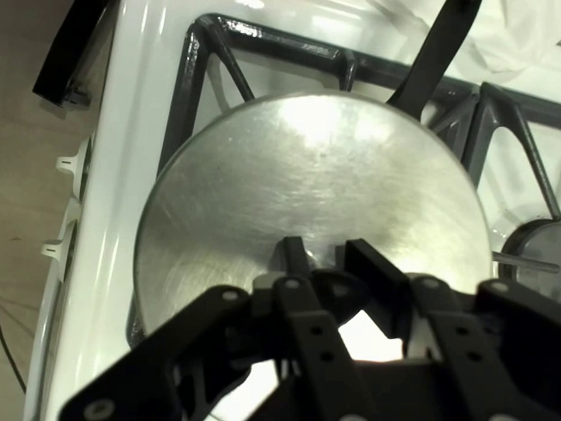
What's the distance between point x=228, y=331 and point x=445, y=17, in cm?
Around 24.2 cm

What's the range from the camera to point x=154, y=235, in cm?
Around 16.7 cm

Of point x=8, y=165 and point x=355, y=388, which is a longer way from the camera?
Point x=8, y=165

How far away from the viewer does point x=445, y=17 sit, in cm?
Around 26.5 cm

